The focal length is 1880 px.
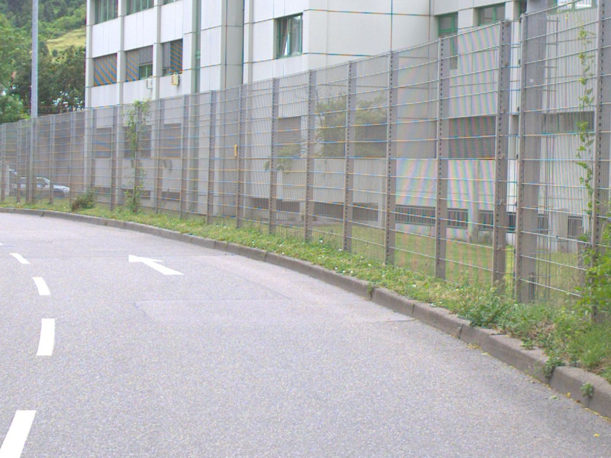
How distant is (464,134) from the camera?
62.0 feet

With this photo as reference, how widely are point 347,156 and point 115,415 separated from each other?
14.2 metres

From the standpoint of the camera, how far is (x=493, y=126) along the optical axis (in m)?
17.7

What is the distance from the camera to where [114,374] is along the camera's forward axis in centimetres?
1317

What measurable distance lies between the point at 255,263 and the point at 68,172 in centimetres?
2453

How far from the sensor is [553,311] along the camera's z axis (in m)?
15.1

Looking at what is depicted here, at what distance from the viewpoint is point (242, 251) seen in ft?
95.9

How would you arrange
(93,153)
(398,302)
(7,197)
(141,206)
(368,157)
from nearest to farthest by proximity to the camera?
(398,302)
(368,157)
(141,206)
(93,153)
(7,197)

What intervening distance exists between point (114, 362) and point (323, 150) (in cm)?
1280

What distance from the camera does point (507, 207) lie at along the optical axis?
55.2 feet

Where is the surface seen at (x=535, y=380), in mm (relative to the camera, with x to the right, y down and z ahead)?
(1570, 1029, 12902)

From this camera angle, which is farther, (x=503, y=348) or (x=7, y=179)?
(x=7, y=179)

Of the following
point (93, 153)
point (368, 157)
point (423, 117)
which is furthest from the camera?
point (93, 153)

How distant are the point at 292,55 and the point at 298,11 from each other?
197 centimetres

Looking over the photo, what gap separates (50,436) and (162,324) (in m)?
6.88

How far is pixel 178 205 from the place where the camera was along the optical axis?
127ft

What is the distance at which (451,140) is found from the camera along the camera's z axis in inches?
763

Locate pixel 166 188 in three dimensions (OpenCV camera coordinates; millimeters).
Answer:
(-2958, -854, 39902)

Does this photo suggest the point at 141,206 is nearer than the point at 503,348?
No

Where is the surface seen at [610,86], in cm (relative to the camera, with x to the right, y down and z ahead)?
(221, -103, 1370)

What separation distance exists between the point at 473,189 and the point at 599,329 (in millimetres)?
5000

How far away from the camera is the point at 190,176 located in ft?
122

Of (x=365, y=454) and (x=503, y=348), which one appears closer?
(x=365, y=454)
